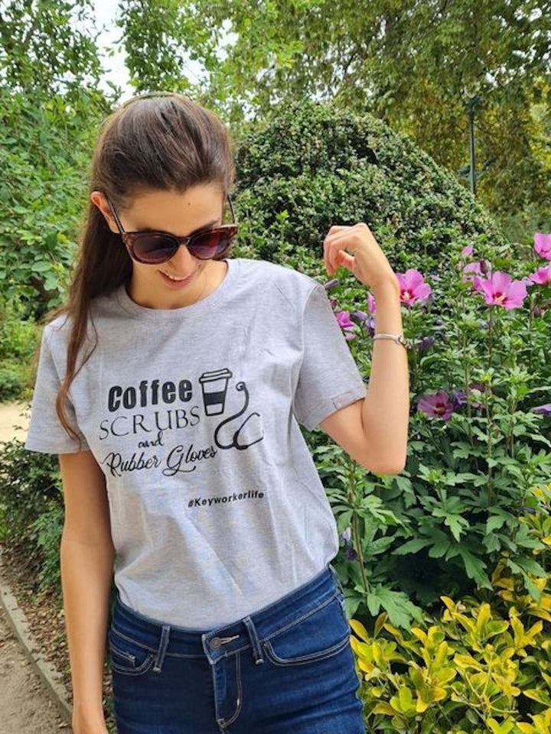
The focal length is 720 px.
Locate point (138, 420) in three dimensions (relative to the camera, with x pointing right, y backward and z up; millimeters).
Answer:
(-210, -1114, -83)

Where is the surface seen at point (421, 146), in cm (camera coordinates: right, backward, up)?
(253, -1253, 383)

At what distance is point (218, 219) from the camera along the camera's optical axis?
113 cm

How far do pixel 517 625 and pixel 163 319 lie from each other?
4.39 ft

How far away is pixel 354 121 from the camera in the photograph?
4.08 meters

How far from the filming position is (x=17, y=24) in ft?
12.7

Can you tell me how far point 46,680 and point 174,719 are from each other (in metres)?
2.30

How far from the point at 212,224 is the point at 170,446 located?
35cm

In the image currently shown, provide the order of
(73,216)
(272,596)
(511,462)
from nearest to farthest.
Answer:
(272,596), (511,462), (73,216)

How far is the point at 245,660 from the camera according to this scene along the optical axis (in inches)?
43.7

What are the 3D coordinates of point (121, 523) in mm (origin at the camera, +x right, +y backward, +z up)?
(-247, -1156, -250)

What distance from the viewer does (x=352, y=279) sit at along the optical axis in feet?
7.44

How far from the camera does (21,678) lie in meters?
3.24

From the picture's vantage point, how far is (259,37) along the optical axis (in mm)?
5453

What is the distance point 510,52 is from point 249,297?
9809mm

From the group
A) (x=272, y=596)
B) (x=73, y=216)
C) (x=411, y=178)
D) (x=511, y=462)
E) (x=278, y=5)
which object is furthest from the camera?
(x=278, y=5)

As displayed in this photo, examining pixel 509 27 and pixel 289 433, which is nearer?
pixel 289 433

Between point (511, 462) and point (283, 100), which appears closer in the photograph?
point (511, 462)

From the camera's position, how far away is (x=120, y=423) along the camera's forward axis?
1.12m

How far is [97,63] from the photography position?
4078 millimetres

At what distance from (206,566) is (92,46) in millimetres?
3738

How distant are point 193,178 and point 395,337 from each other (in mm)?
387

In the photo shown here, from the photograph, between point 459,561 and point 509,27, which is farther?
point 509,27
